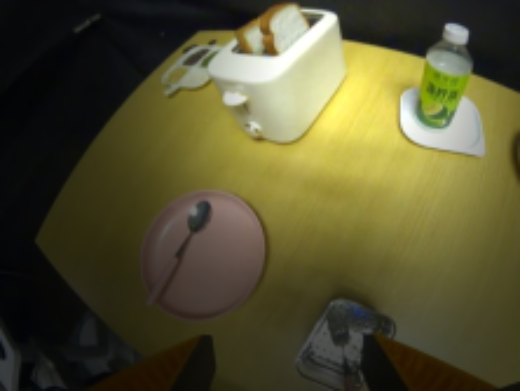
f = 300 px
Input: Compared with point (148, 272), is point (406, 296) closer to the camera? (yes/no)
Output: yes
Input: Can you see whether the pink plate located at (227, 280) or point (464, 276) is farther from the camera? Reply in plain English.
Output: Of the pink plate located at (227, 280) and point (464, 276), the more remote from the camera is the pink plate located at (227, 280).
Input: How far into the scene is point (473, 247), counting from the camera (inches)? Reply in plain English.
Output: In camera coordinates, point (473, 247) has a depth of 12.1 inches.
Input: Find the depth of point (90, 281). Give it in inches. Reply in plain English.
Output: The camera sees point (90, 281) at a depth of 18.5 inches.
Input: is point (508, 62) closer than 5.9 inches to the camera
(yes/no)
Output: no
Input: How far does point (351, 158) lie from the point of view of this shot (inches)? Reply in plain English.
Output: From the viewpoint of this photo, point (351, 158) is 16.7 inches away.
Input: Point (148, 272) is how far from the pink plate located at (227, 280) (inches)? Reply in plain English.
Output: The distance separating the pink plate located at (227, 280) and point (148, 272) is roughly 5.2 inches.
